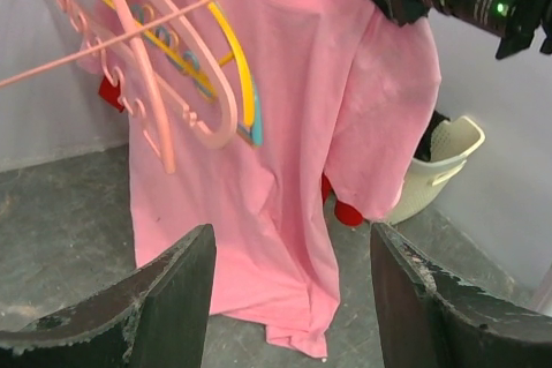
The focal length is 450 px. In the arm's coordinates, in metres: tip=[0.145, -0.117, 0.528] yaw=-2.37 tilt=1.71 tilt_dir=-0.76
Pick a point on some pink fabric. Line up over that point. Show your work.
Pink fabric: pixel (346, 80)
Where the gripper would land: below the picture
Gap right in the picture ≈ 0.103 m
Gap up in the picture ≈ 0.368 m
Picture right, in the arm's axes = (cos(yaw), sin(yaw)) = (cos(-2.37), sin(-2.37)) = (-0.717, -0.697)
Picture up, in the arm's axes = (-sin(yaw), cos(yaw)) = (0.697, -0.717)
Move = gap right * picture right + gap up * picture up = 0.103 * (-0.717, -0.697) + 0.368 * (0.697, -0.717) = (0.183, -0.336) m
New position = tip + move = (0.145, -0.117) + (0.183, -0.336) = (0.328, -0.453) m
Distance to move = sqrt(0.183^2 + (-0.336)^2) = 0.383 m
Lined up before the move (within 0.02 m)? 0.383 >= 0.02, so no
